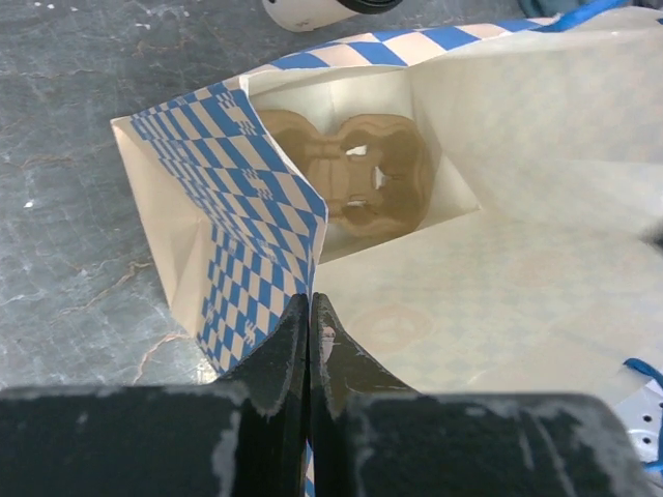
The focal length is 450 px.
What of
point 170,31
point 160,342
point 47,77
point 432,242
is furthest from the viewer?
point 432,242

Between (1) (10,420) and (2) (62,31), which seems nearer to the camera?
(1) (10,420)

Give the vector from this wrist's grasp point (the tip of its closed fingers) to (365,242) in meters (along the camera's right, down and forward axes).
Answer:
(0.037, -0.024, 0.253)

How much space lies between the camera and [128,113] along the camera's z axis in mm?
321

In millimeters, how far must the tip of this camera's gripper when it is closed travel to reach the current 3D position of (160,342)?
251

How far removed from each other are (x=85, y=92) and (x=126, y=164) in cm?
5.5

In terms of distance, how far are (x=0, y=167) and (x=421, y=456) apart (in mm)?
346

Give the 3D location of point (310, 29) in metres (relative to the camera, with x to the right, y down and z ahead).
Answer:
(-0.018, -0.186, 0.380)

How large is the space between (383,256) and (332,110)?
0.447 feet

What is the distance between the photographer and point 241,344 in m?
0.219

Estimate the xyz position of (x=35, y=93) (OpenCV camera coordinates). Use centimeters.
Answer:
(-19.8, -10.4, 29.0)

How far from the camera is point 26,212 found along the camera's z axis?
29.6cm

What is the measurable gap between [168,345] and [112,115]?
182 mm

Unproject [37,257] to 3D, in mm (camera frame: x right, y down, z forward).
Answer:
(-205, 6, 303)

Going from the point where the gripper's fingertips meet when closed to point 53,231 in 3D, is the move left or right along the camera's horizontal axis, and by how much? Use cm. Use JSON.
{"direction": "left", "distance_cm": 18.8}

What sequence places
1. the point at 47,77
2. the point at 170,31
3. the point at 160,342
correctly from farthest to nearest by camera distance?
the point at 160,342
the point at 170,31
the point at 47,77

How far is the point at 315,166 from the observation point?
372 millimetres

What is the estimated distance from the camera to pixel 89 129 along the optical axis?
12.17 inches

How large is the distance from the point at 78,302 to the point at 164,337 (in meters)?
0.070

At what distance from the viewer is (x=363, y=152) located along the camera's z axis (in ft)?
1.285

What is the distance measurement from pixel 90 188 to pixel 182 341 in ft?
0.456

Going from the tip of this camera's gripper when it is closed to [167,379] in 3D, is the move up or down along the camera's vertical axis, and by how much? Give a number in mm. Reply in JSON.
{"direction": "down", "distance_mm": 89}

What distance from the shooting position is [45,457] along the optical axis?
3.0 centimetres

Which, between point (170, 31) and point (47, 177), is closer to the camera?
point (47, 177)

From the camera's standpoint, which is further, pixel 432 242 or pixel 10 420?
pixel 432 242

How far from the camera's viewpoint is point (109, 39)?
30.8 centimetres

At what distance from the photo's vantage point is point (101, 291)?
327 mm
